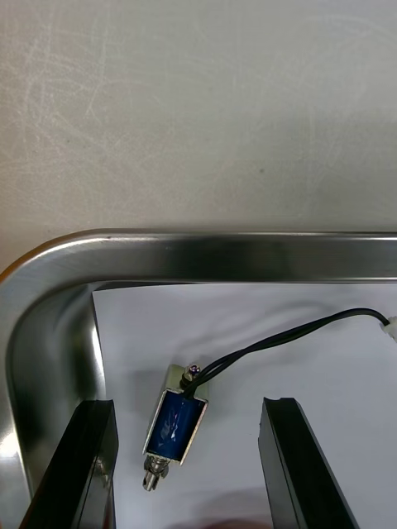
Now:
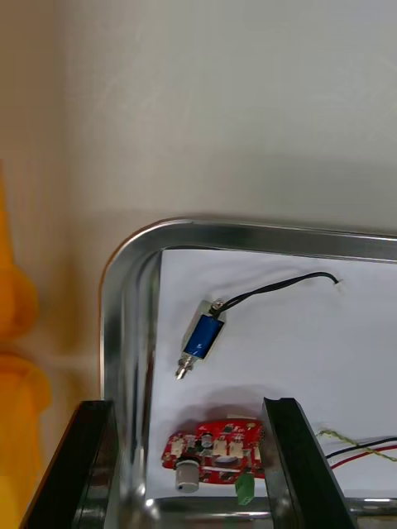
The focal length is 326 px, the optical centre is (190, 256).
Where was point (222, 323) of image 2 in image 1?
[202, 403]
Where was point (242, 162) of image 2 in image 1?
[207, 138]
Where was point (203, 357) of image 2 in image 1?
[178, 458]
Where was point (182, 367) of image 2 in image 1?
[151, 472]
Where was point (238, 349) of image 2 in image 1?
[237, 436]
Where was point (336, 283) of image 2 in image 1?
[386, 324]
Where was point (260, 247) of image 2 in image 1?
[243, 275]
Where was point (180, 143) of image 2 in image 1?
[101, 116]
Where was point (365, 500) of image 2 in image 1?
out of view
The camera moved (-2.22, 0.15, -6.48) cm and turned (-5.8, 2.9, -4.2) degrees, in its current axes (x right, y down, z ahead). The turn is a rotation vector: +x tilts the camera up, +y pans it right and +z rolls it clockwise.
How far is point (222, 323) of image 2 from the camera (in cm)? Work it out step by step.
In image 1: (202, 403)
Lens distortion: small
Corrected for the turn = (202, 403) rotated by (5.8, -2.9, 4.2) degrees = (176, 365)
Disparity in x = 176 - 222 = -46 px
Pixels from centre = 176 - 190 = -14 px
Depth = (focal length * move right - pixels from centre * move ahead) / disparity = (326 * (-2.22) - (-14) * (-6.48)) / (-46) = (-723.72 - 90.72) / (-46) = -814.44 / (-46) = 17.7 cm
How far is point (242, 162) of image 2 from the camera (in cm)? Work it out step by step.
In image 1: (207, 138)
Lens distortion: small
Corrected for the turn = (207, 138) rotated by (5.8, -2.9, 4.2) degrees = (201, 100)
Disparity in y = 100 - 162 = -62 px
Pixels from centre = 100 - 256 = -156 px
Depth = (focal length * move down - pixels from centre * move ahead) / disparity = (326 * 0.15 - (-156) * (-6.48)) / (-62) = (48.9 - 1010.88) / (-62) = -961.98 / (-62) = 15.5 cm
